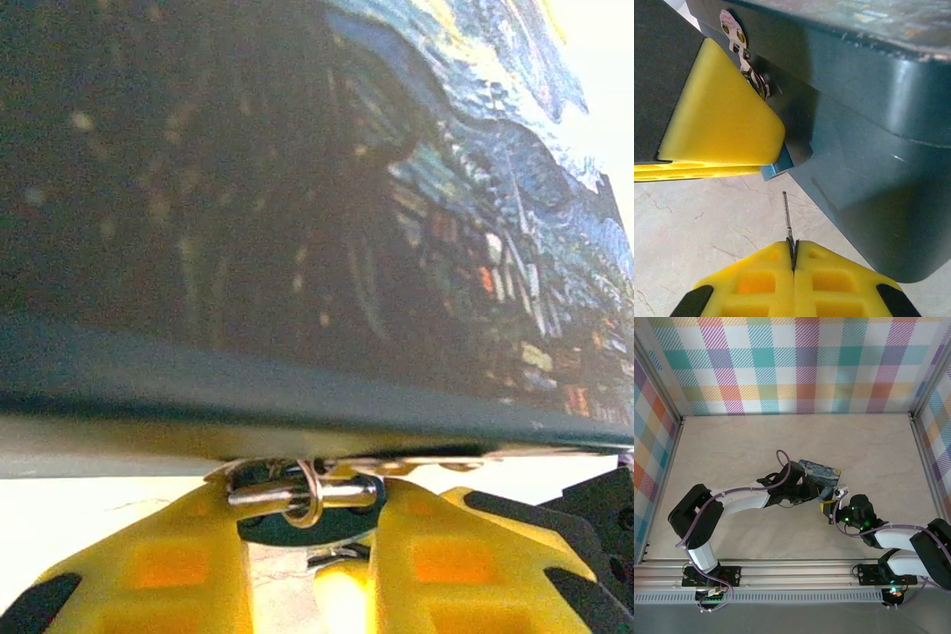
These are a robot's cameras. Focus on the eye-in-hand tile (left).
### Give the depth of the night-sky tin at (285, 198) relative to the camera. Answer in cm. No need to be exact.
5 cm.

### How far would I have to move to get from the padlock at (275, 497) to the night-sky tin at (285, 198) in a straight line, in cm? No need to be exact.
5 cm.

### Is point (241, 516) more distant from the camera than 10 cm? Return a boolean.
False

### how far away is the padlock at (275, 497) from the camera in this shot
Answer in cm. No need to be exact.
8 cm.

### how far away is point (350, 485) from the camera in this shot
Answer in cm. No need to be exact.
8 cm.

